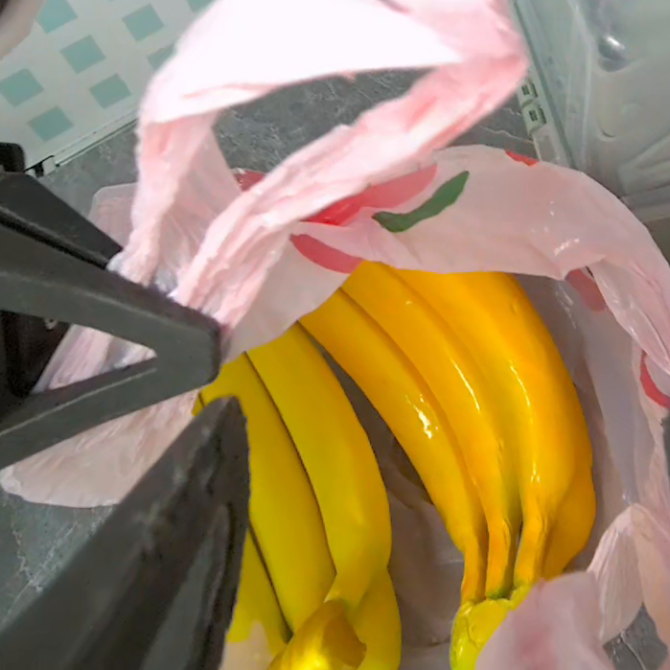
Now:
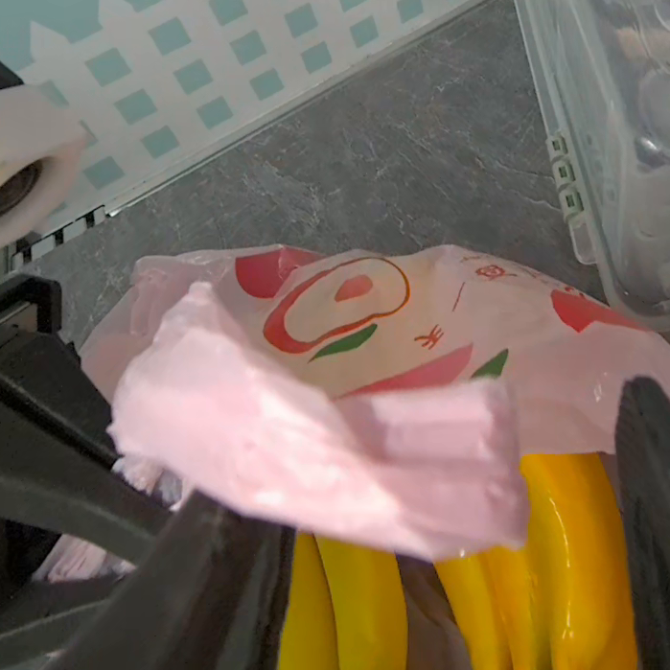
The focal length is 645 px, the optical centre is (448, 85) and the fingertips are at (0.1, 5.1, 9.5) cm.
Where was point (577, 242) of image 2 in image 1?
[541, 152]
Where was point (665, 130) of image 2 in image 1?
[628, 31]
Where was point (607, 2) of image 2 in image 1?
out of view
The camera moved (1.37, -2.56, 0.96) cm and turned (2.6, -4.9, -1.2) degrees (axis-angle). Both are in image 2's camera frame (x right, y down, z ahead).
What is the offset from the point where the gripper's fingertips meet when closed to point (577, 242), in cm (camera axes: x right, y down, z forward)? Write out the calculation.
Match in image 1: (541, 152)
Lens distortion: small, but non-square pixels can throw off triangulation
Estimated depth ≈ 35.2 cm
Right of the camera ≈ 7.1 cm
Down from the camera ≈ 8.0 cm
Offset = (right, down, depth) − fingertips = (7.1, 8.0, 35.2) − (0.1, 5.1, 9.5) = (7.0, 2.9, 25.7) cm
Between the fingers? no
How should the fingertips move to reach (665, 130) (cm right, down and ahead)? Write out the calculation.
Match in image 1: (628, 31)
Lens distortion: small, but non-square pixels can throw off triangulation
Estimated depth ≈ 26.8 cm
Right of the camera ≈ 9.0 cm
Down from the camera ≈ 1.7 cm
Offset = (right, down, depth) − fingertips = (9.0, 1.7, 26.8) − (0.1, 5.1, 9.5) = (8.9, -3.4, 17.3) cm
Between the fingers? no
